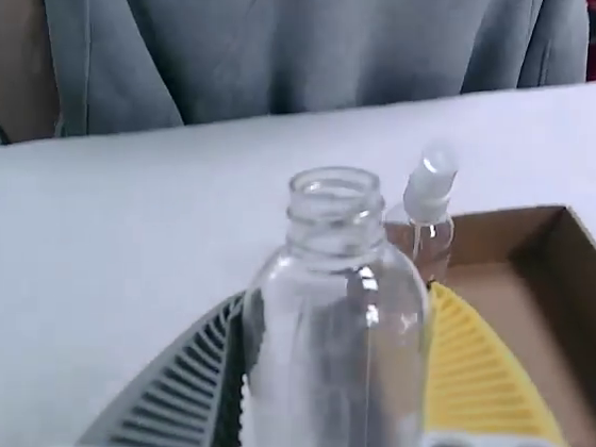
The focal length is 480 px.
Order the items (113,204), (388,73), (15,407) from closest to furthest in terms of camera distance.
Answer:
(15,407), (113,204), (388,73)

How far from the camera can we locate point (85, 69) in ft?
1.521

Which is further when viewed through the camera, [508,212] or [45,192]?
[45,192]

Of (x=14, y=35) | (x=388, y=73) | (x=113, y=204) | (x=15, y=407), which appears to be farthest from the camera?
(x=14, y=35)

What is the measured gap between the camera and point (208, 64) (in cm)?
46.8

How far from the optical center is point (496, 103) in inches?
19.26

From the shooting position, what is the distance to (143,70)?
465 mm

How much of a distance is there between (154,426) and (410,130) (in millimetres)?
422

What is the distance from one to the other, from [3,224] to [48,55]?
3.333ft

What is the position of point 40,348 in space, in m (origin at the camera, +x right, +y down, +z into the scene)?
(-0.160, 0.078, 0.308)

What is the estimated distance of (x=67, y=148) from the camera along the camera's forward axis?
17.49 inches

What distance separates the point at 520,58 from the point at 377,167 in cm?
21.6

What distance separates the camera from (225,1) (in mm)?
425

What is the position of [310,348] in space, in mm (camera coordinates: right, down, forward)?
(3, 26, 102)

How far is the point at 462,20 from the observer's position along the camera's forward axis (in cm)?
45.1

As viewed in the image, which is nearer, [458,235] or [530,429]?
[530,429]

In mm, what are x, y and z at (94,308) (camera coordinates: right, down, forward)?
(-136, 56, 328)

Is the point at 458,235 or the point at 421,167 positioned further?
the point at 458,235

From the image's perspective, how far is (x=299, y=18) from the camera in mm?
430

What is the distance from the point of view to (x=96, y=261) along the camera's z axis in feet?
1.164

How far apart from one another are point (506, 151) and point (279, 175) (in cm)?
21.0

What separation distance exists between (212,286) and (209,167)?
5.07 inches

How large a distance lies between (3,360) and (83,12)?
0.979 feet
